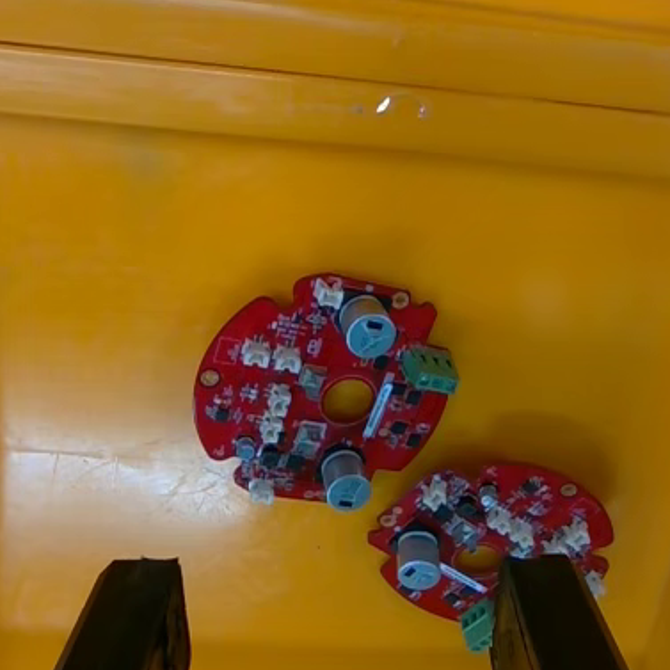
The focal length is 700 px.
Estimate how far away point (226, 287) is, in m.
0.239
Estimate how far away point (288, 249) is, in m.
0.235
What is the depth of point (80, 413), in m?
0.253
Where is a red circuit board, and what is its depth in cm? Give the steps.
Position in the image: (532, 509)
Opposite edges: (388, 556), (608, 517)
Apparent size = √((608 − 388)² + (556 − 517)²) = 223 px
Physical size ≈ 8.5 cm
Distance = focal length × physical size / apparent size = 700 × 8.5 / 223 = 26.7 cm
